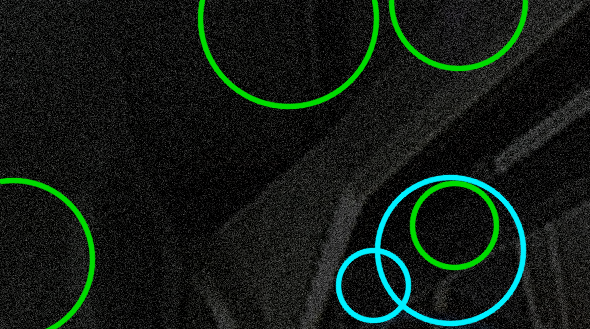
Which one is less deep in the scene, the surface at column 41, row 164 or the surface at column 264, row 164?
The surface at column 41, row 164.
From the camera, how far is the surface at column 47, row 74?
9 inches.
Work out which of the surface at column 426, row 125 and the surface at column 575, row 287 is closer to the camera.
The surface at column 426, row 125.
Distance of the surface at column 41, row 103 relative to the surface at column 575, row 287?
69 inches.
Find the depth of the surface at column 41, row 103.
9 inches.
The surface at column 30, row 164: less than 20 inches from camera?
Yes.
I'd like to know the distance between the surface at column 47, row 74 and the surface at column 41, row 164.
2 inches.
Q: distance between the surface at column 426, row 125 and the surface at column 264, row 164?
8 inches.
